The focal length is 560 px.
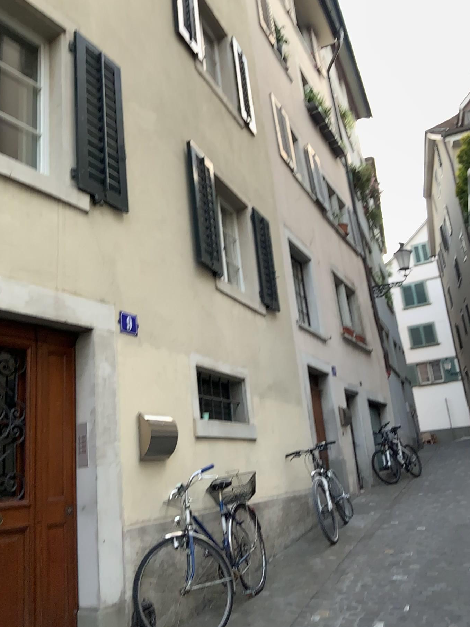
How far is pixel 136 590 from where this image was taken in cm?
351

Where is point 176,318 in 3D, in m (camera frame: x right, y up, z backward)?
(-0.52, -0.04, -4.86)

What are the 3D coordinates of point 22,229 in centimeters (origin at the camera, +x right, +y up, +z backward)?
(-132, 52, -347)

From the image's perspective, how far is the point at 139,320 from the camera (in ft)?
14.2

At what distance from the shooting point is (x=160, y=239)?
4.87m

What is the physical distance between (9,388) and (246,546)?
2.35 m

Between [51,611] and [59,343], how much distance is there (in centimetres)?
162

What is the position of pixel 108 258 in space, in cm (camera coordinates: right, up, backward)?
(-93, 41, -412)

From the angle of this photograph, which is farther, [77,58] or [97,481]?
[77,58]

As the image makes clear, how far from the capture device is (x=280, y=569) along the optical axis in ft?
16.3

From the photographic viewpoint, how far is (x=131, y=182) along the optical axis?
4.58 metres

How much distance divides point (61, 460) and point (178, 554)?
3.52 feet

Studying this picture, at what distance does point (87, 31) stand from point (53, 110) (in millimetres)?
839

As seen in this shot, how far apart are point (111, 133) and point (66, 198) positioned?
847 mm

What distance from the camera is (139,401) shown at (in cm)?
407

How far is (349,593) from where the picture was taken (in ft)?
13.7

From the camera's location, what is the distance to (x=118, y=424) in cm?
381

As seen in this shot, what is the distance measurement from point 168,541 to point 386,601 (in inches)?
63.6

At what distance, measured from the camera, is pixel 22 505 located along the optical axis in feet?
10.6
